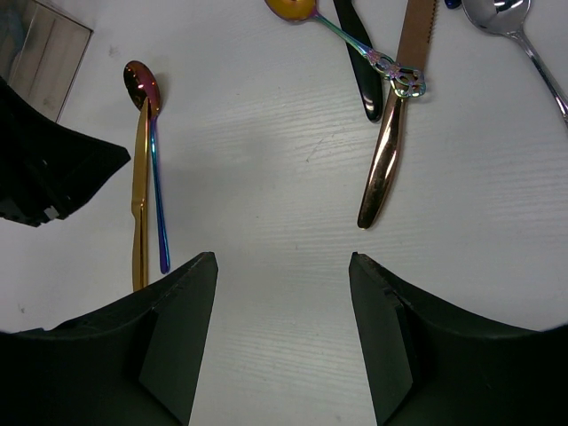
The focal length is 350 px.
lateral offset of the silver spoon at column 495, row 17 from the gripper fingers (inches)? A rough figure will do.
About 5 inches right.

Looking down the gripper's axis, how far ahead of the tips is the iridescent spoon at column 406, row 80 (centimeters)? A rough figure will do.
Approx. 14 centimeters.

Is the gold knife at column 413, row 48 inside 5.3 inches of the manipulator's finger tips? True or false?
False.

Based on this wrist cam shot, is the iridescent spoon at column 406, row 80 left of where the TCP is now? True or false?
False.

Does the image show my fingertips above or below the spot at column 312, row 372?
The fingertips appear above the spot at column 312, row 372 in the image.

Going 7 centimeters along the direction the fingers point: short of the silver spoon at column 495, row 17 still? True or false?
True.

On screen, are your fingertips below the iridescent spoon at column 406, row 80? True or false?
True.

